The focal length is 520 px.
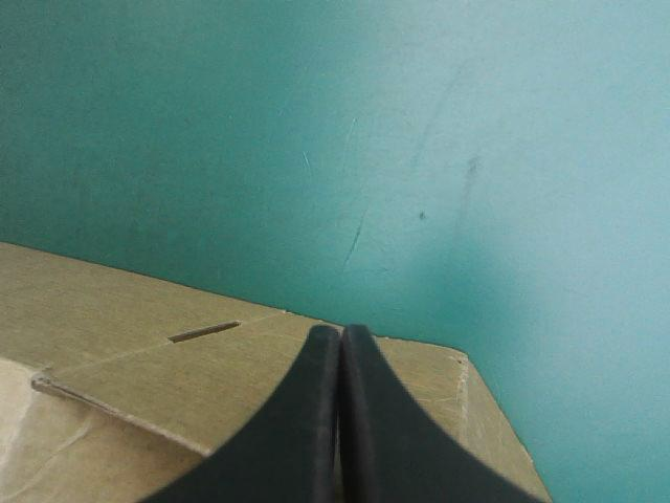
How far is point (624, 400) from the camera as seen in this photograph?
0.258 metres

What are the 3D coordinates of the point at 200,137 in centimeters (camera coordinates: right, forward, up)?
(-8.3, 32.1, 5.5)

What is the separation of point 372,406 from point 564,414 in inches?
8.74

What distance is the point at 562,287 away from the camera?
0.266m

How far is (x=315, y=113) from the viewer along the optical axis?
304 millimetres

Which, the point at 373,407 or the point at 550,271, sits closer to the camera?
the point at 373,407

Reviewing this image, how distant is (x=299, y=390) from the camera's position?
3.48 inches

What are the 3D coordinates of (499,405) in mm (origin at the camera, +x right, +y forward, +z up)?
(87, 272, -93)

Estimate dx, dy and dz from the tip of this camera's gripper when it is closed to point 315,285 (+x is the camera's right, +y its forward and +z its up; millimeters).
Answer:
(-12, 177, -2)

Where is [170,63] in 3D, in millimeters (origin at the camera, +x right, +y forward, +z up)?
(-103, 328, 103)

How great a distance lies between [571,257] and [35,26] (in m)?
0.366

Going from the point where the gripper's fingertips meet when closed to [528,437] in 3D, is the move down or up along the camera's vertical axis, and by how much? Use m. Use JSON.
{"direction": "down", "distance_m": 0.076}

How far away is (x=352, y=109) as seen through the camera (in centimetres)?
29.9

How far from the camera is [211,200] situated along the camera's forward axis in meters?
0.318

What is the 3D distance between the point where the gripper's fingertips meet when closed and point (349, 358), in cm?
2.3

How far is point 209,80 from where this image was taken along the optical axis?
0.321 meters

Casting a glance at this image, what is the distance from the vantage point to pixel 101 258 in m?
0.335

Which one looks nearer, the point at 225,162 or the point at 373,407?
the point at 373,407

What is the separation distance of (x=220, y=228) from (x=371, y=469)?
10.30 inches

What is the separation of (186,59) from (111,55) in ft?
0.174

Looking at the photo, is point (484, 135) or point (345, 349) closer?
point (345, 349)

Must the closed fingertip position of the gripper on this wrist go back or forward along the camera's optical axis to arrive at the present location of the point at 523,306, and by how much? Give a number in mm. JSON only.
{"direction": "forward", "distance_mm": 148}

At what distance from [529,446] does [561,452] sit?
1.5cm

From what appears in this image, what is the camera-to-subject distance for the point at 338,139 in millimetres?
300

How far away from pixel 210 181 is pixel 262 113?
5.2 cm
